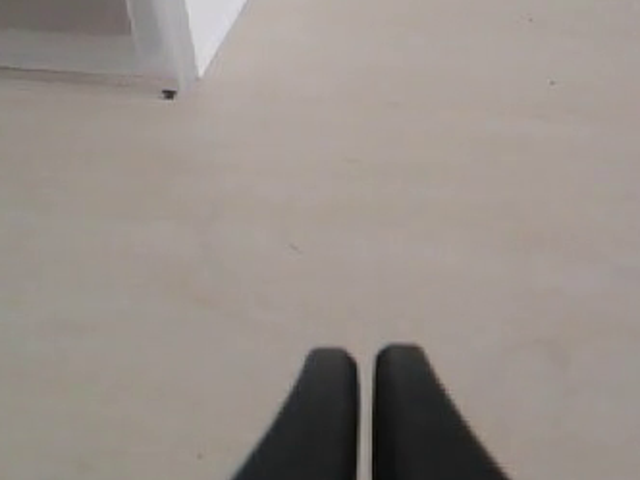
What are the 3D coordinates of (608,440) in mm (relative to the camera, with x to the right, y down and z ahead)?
(95, 66, 316)

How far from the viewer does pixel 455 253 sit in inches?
15.36

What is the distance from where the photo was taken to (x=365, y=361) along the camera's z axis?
0.112m

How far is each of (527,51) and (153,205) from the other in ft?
0.724

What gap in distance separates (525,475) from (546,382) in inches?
1.54

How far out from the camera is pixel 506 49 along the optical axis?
0.511 metres

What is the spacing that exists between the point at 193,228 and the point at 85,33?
142mm

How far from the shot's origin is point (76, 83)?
514mm

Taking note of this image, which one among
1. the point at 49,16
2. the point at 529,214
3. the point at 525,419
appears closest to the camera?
the point at 525,419

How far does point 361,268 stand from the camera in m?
0.388

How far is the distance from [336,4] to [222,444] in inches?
12.59

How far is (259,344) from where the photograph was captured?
36.2 centimetres

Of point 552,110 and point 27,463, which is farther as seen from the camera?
point 552,110

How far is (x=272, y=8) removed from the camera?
56.8 centimetres

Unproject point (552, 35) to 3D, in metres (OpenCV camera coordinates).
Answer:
(0.130, -0.114, 0.518)

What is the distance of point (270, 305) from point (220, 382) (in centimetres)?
4.0

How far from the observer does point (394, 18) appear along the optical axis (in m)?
0.547

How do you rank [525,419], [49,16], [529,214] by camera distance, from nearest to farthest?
[525,419] < [529,214] < [49,16]

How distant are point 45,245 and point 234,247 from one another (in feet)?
0.266

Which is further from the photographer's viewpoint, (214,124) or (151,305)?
(214,124)

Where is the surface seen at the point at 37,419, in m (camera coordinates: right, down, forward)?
(-0.098, 0.062, 0.345)

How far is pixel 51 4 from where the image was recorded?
18.96 inches

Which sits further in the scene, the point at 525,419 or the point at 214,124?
the point at 214,124
